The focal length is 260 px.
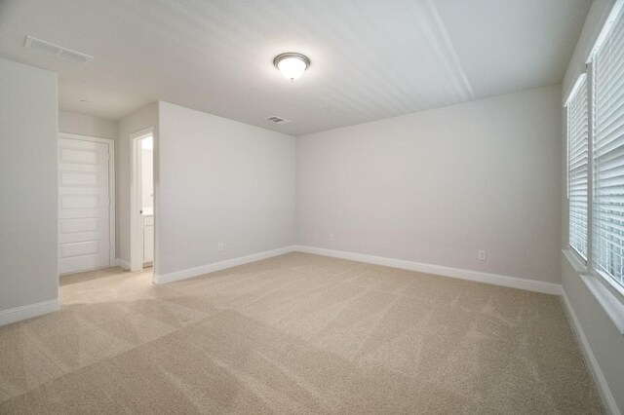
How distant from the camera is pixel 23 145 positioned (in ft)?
8.82

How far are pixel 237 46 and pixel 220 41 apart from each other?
0.15 m

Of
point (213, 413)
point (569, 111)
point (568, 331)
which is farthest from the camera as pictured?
point (569, 111)

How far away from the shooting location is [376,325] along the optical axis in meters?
2.50

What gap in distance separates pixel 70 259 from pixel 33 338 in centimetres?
251

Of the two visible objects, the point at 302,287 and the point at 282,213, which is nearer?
the point at 302,287

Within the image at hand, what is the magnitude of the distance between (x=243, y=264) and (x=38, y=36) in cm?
373

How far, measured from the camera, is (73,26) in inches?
83.0

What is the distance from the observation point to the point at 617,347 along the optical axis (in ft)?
4.58

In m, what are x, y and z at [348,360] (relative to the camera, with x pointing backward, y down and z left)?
(-1.95, 1.14, -0.27)

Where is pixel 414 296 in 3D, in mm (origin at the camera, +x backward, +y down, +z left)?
(-3223, 1097, -1265)

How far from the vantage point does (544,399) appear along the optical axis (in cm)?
157

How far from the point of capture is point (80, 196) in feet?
14.4

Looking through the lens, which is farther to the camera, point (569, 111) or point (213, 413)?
point (569, 111)

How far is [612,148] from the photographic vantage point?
1574 mm

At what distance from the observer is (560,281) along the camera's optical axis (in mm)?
3207

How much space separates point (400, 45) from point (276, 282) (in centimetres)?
319

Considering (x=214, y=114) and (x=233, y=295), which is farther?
(x=214, y=114)

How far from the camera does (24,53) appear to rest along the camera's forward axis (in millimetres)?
2484

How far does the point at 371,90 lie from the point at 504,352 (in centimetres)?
307

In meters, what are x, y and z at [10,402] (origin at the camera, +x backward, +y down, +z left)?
(-1.57, 1.17, 1.80)

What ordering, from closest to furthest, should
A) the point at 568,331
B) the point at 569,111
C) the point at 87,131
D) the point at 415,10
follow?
the point at 415,10, the point at 568,331, the point at 569,111, the point at 87,131

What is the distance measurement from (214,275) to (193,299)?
98cm
